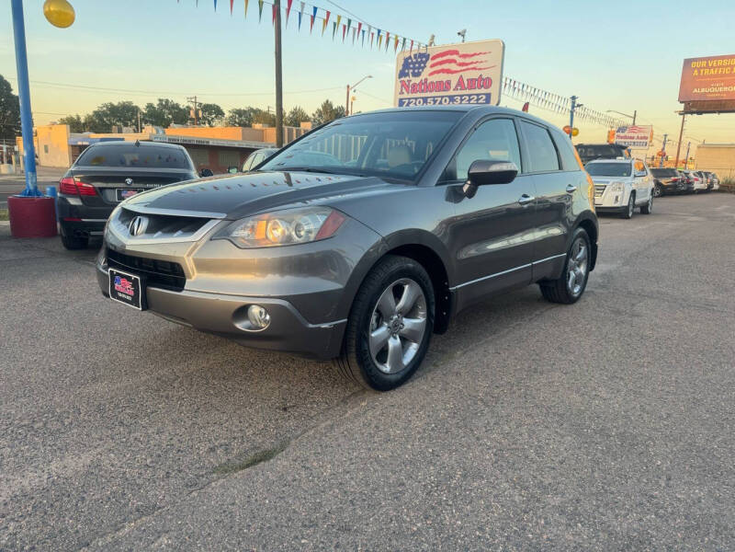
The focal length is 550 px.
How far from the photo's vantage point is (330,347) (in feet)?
8.86

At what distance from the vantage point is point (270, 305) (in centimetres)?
252

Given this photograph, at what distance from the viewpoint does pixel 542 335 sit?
425cm

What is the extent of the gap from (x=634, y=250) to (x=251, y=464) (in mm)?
8554

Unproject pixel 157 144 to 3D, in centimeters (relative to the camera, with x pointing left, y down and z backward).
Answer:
(302, -189, -788)

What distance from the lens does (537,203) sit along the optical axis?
4.24 metres

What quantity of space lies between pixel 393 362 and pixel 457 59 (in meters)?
18.4

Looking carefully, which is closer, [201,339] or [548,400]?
[548,400]

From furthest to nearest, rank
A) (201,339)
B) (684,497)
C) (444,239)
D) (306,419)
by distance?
(201,339), (444,239), (306,419), (684,497)

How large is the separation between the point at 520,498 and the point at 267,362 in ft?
6.06

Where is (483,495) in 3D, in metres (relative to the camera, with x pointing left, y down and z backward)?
(-0.46, 0.87, -2.17)

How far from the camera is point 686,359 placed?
3.81m

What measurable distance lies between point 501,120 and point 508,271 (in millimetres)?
1126

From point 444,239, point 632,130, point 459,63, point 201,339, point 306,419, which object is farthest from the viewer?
point 632,130

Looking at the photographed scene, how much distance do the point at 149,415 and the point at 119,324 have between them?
1.71 meters

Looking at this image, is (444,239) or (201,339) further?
(201,339)

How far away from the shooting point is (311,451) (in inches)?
97.0

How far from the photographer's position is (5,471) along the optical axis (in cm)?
225

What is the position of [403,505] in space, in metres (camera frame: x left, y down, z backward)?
(-0.14, 0.88, -2.10)

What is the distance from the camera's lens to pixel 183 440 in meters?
2.52

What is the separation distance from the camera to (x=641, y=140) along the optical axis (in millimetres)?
49375

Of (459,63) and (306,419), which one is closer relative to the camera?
(306,419)

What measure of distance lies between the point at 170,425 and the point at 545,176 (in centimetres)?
338
